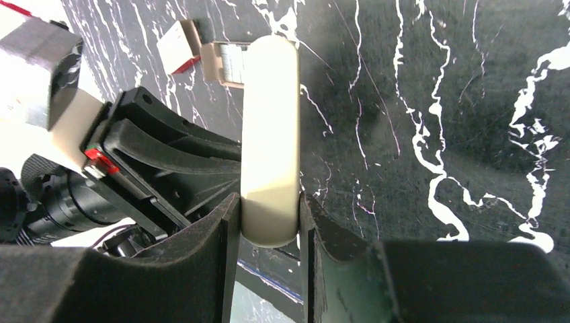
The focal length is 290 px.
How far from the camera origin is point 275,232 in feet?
0.44

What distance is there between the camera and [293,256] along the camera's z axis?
0.35m

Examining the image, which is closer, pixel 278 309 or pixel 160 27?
pixel 160 27

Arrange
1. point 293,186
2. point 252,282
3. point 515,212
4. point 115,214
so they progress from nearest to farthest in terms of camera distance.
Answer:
point 293,186 < point 515,212 < point 115,214 < point 252,282

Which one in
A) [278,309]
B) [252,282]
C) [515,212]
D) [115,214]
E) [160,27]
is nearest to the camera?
[515,212]

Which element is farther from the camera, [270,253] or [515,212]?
[270,253]

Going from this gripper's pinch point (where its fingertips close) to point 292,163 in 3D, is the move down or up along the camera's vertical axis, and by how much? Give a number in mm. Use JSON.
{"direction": "up", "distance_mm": 18}

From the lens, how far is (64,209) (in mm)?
200

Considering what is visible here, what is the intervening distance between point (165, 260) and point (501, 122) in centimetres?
16.8

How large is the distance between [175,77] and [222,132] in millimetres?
105

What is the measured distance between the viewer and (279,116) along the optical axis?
5.33 inches

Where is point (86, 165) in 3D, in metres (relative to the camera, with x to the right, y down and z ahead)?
(-0.113, 0.001, 0.164)

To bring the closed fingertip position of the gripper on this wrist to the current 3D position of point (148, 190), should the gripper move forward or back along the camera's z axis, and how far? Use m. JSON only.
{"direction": "forward", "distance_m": 0.037}

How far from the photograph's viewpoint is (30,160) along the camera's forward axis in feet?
0.66

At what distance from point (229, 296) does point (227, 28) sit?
23.6cm

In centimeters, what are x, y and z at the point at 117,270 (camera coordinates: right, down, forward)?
(-2.5, 1.6, 4.3)

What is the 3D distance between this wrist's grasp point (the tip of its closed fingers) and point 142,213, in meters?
0.10

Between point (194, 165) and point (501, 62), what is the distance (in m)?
0.18

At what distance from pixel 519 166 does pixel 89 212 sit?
10.50 inches

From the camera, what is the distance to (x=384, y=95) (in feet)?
0.62

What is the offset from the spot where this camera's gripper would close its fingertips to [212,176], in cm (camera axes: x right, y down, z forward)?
(-4.4, -0.9, 5.7)

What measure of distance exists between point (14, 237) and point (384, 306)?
9.57 inches

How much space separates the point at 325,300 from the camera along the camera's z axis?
67 millimetres

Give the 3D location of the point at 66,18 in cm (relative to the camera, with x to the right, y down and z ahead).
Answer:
(-46.0, -30.5, 60.4)

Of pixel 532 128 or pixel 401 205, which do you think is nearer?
pixel 532 128

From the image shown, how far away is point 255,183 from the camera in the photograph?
133 millimetres

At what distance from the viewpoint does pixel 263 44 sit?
137 millimetres
